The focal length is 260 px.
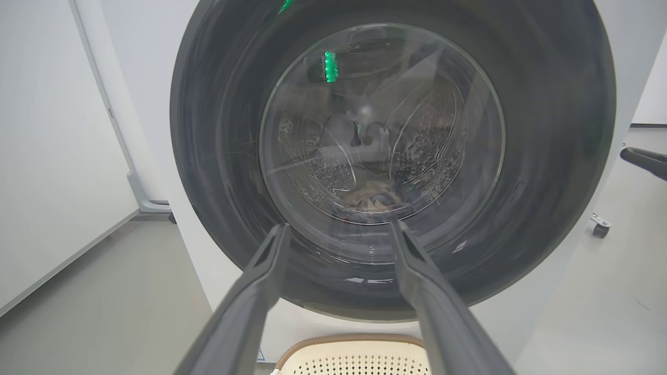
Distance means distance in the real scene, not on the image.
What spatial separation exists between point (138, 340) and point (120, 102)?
79.2cm

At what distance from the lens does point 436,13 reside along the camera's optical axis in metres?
0.24

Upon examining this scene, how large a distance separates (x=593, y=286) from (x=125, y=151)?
1.70 m

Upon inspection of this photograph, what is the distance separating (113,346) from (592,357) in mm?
1083

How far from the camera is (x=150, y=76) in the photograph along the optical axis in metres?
0.26

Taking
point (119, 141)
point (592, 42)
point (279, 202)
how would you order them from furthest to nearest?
point (119, 141), point (279, 202), point (592, 42)

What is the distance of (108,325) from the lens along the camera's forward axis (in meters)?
0.54

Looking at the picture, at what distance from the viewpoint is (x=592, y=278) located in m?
0.80

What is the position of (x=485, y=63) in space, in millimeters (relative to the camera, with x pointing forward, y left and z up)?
(258, -155, 142)

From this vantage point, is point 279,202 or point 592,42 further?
point 279,202

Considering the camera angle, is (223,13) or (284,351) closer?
(223,13)

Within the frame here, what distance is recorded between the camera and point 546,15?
0.21 metres

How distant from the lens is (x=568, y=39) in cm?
21.6

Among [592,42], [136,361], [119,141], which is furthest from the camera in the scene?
[119,141]

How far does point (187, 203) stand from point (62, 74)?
2.639ft

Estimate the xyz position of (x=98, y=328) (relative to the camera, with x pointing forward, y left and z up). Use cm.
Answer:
(52.7, 53.0, -28.7)

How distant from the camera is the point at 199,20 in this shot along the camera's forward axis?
8.79 inches

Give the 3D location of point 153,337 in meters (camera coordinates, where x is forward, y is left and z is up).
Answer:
(0.528, 0.400, -0.299)

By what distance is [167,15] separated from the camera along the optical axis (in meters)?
0.23

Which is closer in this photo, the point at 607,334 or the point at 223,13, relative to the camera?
the point at 223,13

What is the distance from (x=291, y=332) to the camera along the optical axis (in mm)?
456

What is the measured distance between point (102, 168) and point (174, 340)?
724mm

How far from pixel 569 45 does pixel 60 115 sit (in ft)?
3.81
